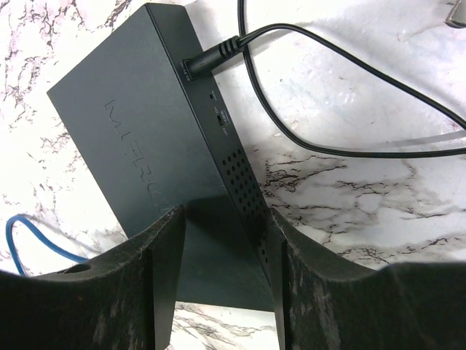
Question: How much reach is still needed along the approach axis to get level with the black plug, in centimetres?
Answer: 3.5

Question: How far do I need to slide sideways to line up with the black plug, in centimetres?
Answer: left 0.9

